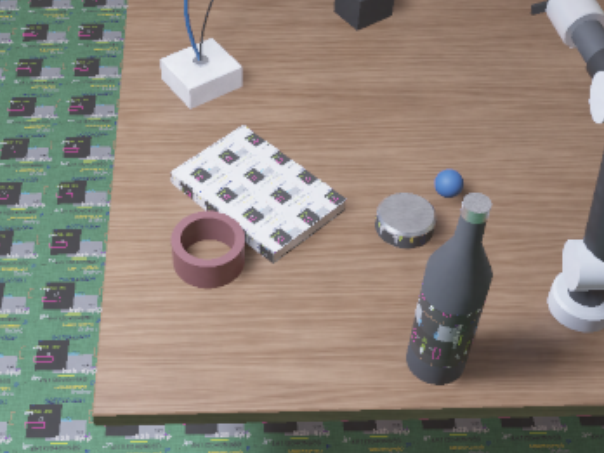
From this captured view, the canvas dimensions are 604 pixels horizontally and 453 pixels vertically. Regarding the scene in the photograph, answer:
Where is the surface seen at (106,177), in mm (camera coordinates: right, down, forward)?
(-508, -127, 2514)

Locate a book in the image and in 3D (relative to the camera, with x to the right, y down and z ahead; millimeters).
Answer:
(259, 191), at (-63, -51, 1437)

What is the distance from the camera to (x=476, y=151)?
1.55 m

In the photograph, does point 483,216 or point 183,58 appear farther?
point 183,58

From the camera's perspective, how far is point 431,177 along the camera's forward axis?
4.935 ft

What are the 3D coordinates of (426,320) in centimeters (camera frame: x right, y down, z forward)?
(14.8, 11.2, 117.8)

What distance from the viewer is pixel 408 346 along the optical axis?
4.140 feet

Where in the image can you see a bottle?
(452, 299)

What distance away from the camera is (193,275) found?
52.17 inches

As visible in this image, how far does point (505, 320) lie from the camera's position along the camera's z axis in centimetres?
133.2

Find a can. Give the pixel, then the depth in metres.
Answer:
(405,221), 1.395 metres

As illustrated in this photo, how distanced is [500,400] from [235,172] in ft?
1.67

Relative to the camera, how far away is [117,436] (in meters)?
2.02

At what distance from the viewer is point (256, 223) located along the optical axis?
139.6cm

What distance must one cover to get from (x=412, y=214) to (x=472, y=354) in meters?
0.23

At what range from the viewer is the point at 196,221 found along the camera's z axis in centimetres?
136.5

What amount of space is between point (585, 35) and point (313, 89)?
0.47m

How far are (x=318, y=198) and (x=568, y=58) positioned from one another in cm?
56.9
